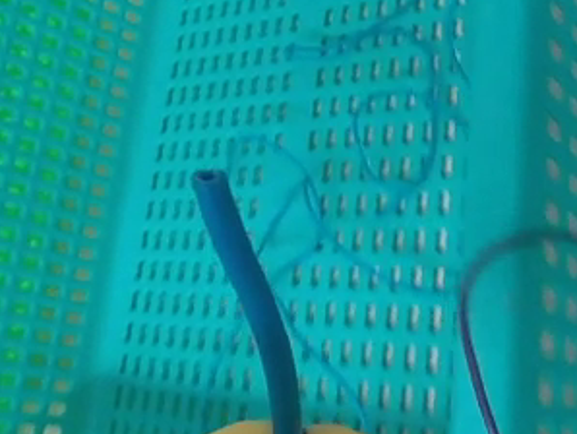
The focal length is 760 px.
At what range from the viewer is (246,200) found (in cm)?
34.5

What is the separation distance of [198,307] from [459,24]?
0.17 meters

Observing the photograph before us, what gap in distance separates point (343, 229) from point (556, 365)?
147mm

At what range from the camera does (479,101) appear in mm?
179

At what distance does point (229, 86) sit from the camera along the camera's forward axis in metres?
0.37

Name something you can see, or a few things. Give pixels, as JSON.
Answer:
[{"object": "thin blue cable", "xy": [252, 283]}]

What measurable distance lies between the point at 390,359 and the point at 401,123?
0.314 ft

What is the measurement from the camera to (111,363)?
0.36 meters

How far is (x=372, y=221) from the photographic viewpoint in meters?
0.31

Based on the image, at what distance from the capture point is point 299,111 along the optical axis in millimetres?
343

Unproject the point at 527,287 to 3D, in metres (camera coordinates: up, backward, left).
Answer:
(-0.015, -0.166, -0.052)

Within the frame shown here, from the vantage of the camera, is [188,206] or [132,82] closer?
[188,206]

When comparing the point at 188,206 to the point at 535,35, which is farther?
the point at 188,206

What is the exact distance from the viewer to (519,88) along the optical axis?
17.4 centimetres

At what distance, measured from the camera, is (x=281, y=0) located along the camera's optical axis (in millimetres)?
368

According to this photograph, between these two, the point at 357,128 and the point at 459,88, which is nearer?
the point at 459,88

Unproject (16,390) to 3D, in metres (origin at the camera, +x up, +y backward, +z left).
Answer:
(-0.076, -0.337, 0.120)

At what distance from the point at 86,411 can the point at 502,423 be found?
250 millimetres
